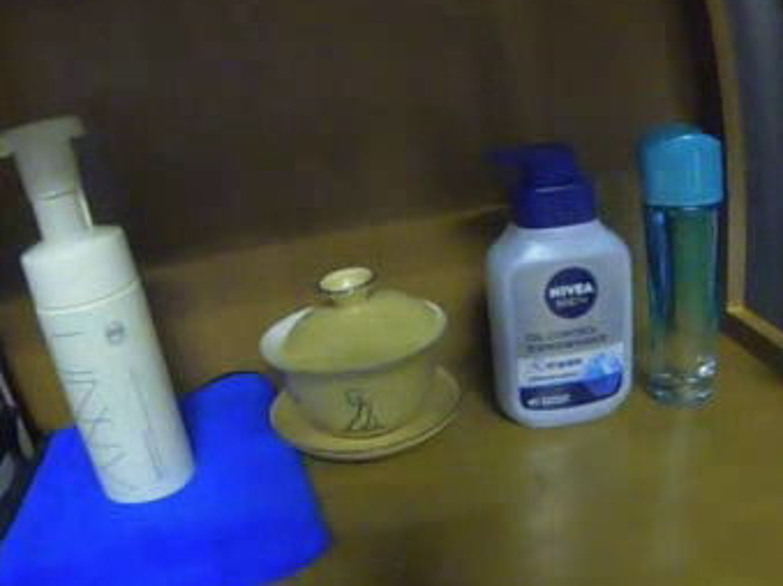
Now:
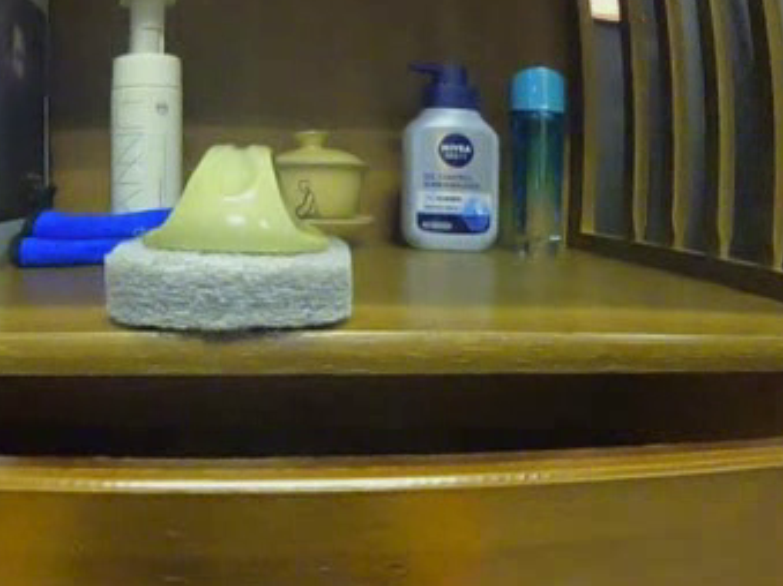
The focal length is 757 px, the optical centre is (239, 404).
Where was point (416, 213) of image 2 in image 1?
[519, 386]
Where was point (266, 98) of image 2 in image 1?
[267, 210]
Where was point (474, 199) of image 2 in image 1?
[600, 356]
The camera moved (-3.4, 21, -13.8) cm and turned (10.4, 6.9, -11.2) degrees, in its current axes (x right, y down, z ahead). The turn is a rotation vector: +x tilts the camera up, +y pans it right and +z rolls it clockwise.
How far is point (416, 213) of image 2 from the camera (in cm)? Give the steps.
Match in image 1: (519, 386)
Lens distortion: too large to triangulate
Depth ≈ 46.1 cm
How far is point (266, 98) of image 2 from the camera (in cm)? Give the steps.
Match in image 1: (267, 210)
Lens distortion: too large to triangulate
Depth ≈ 51.6 cm
